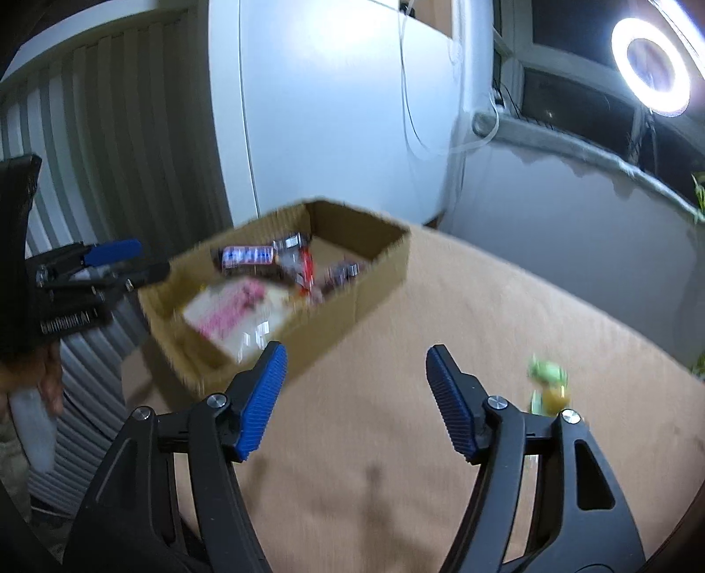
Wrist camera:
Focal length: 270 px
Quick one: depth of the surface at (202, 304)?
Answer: 0.223 metres
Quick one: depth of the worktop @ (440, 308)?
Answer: 0.280 metres
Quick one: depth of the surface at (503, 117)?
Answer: 0.544 metres
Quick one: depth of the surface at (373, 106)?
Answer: 0.389 metres
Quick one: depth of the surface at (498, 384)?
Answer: 0.202 metres
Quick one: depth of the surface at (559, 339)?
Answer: 0.233 metres
